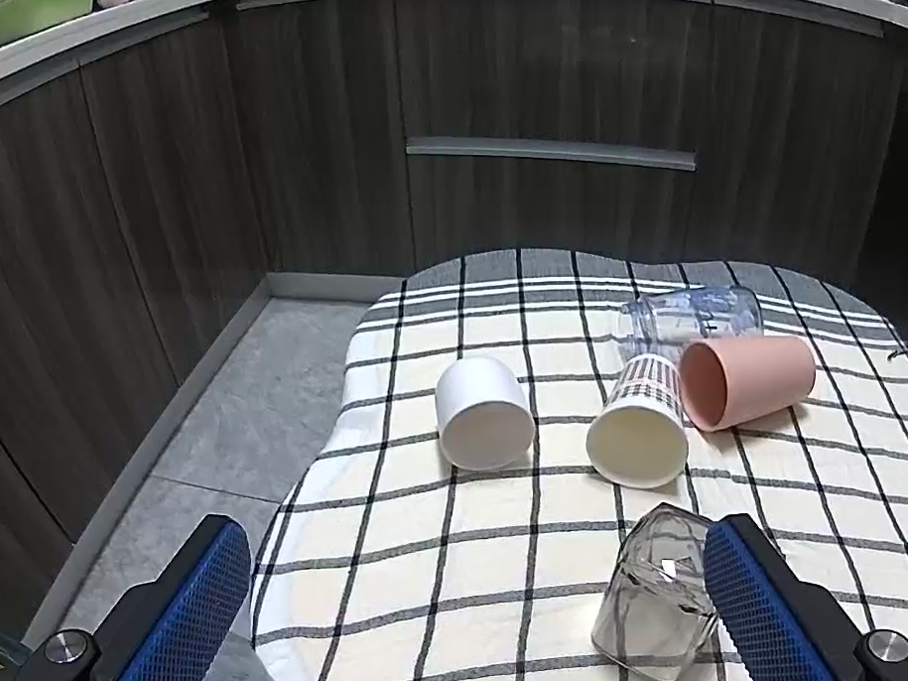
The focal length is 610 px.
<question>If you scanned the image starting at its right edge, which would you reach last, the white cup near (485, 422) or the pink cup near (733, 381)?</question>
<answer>the white cup</answer>
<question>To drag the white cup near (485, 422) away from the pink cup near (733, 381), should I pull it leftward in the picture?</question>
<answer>yes</answer>
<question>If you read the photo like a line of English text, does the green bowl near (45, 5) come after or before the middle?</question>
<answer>before</answer>
